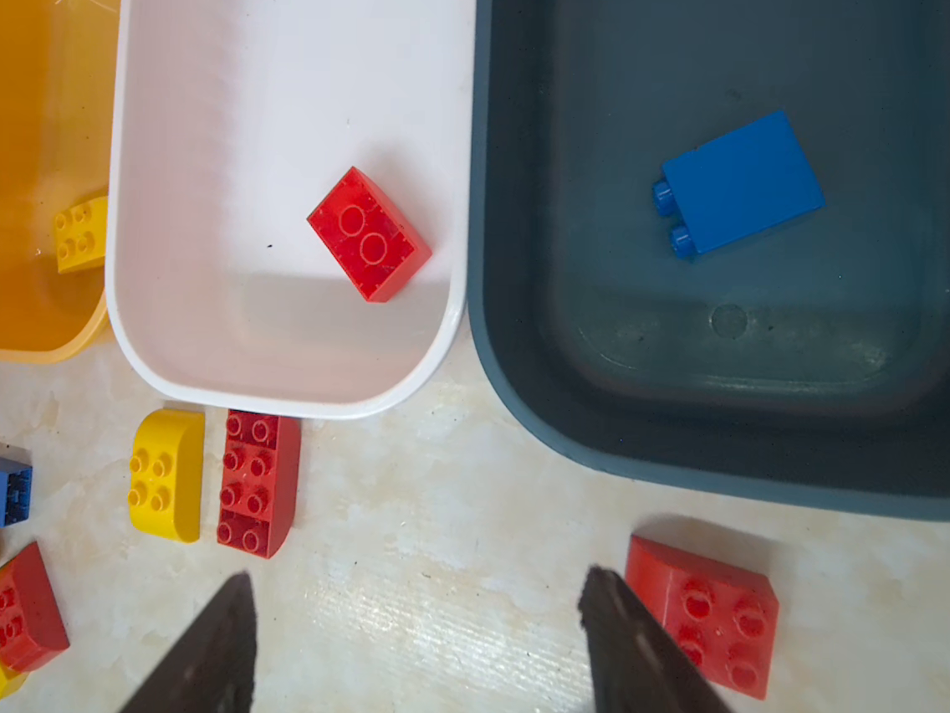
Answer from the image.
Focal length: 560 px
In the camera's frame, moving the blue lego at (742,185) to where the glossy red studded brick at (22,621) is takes 0.33 m left, 0.21 m down and 0.15 m forward.
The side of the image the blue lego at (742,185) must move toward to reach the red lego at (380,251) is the left.
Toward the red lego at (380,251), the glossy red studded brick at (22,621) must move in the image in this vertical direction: up.
